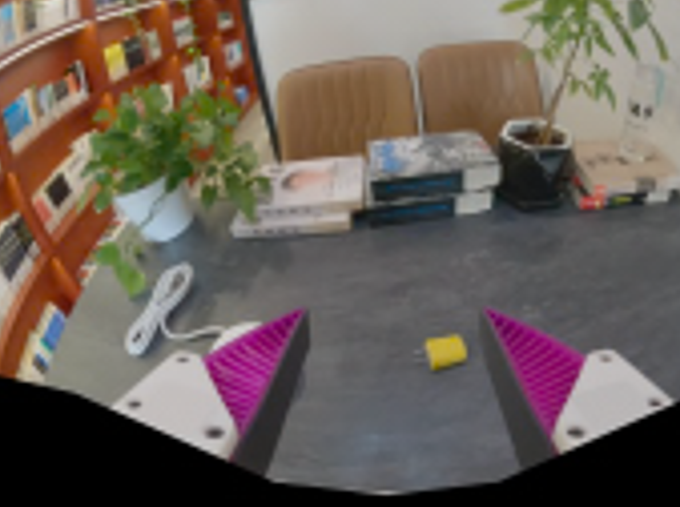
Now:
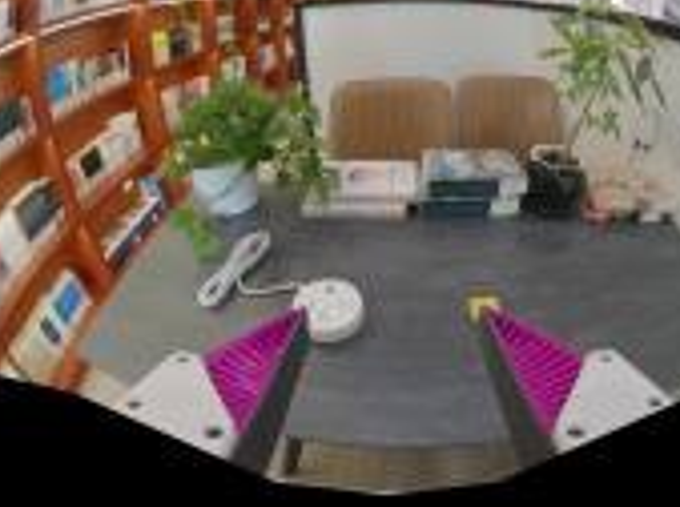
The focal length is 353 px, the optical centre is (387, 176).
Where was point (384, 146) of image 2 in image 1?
[340, 137]
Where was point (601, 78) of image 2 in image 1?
[582, 28]
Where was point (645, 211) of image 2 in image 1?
[651, 190]
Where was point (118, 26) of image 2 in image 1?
[71, 46]
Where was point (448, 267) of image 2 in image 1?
[401, 293]
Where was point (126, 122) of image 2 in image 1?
[89, 143]
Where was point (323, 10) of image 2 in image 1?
out of view
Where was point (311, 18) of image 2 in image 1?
[259, 6]
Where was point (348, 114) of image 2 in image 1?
[296, 106]
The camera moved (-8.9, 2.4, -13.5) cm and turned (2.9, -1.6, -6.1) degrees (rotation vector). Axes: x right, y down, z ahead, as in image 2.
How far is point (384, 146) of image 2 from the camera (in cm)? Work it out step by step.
Match in image 1: (340, 137)
Lens distortion: small
Corrected for the turn = (340, 137) rotated by (-2.9, 1.6, 6.1) degrees = (354, 151)
Disparity in x = 354 - 384 = -30 px
Pixels from centre = 354 - 387 = -33 px
Depth = (focal length * move right - pixels from centre * move ahead) / disparity = (353 * (-8.9) - (-33) * (-13.5)) / (-30) = (-3141.7 - 445.5) / (-30) = -3587.2 / (-30) = 119.6 cm
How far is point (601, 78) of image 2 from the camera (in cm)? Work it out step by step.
Match in image 1: (582, 28)
Lens distortion: too large to triangulate
Depth: about 57.7 cm
